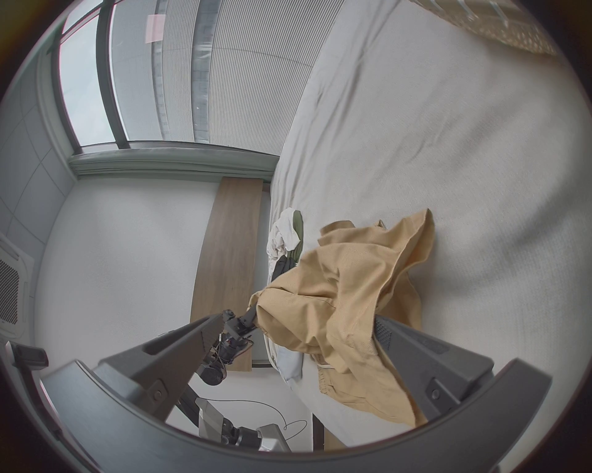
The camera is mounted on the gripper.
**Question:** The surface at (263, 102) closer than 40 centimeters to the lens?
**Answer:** no

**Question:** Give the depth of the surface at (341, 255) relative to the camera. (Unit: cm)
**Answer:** About 16.9 centimeters from the camera.

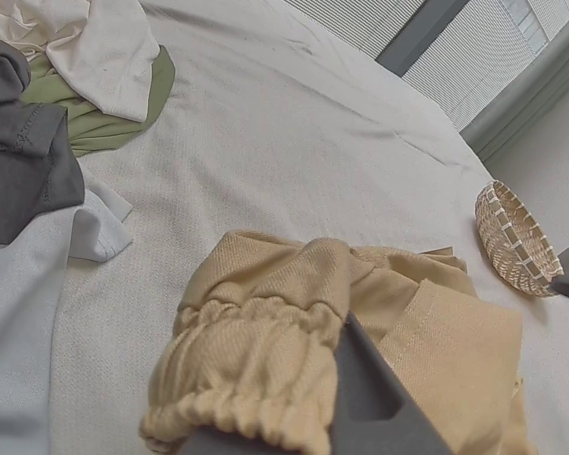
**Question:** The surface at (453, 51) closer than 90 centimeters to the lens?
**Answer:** no

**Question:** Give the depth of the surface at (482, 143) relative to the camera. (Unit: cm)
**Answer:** About 161.4 centimeters from the camera.

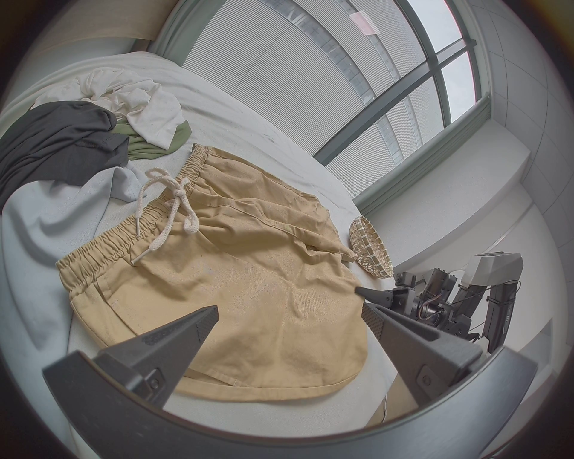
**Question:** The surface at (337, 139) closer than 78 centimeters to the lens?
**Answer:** no

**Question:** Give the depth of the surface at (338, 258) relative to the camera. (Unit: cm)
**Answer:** About 31.9 centimeters from the camera.

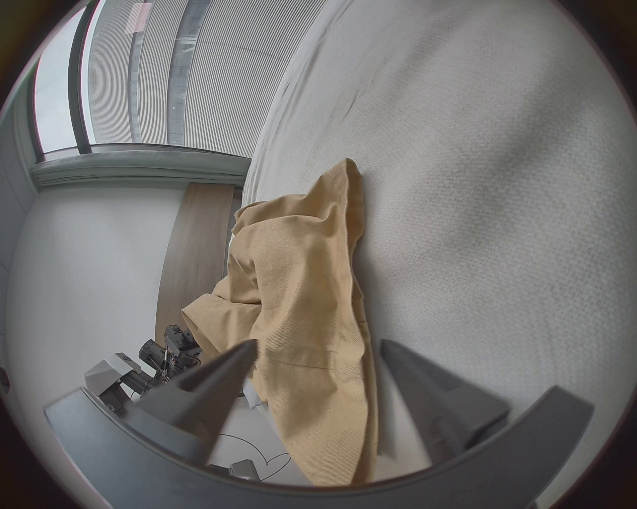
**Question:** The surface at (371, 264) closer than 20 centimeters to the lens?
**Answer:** yes

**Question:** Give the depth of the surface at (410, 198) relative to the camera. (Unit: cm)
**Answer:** About 7.9 centimeters from the camera.

